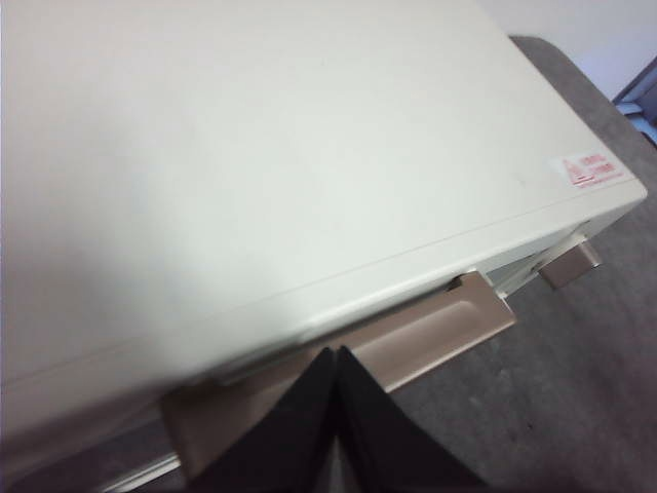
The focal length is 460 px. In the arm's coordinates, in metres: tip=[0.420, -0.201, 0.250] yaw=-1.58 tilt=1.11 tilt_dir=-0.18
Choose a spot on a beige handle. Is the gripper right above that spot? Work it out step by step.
Beige handle: pixel (431, 340)
Where the gripper would land: (323, 382)
Offset right in the image ~ 0.045 m
Offset up in the image ~ 0.028 m
Image right, in the arm's axes = (cos(yaw), sin(yaw)) = (cos(-1.58), sin(-1.58)) = (-0.009, -1.000)
Image up, in the arm's axes = (-sin(yaw), cos(yaw)) = (1.000, -0.009)
Move = offset right * image right + offset up * image up = 0.045 * (-0.009, -1.000) + 0.028 * (1.000, -0.009) = (0.028, -0.045) m
Target = tip + move = (0.420, -0.201) + (0.028, -0.045) = (0.448, -0.246) m
Length of the move = sqrt(0.028**2 + (-0.045)**2) = 0.053 m
Lined up (within 0.02 m)? 0.053 >= 0.02, so no
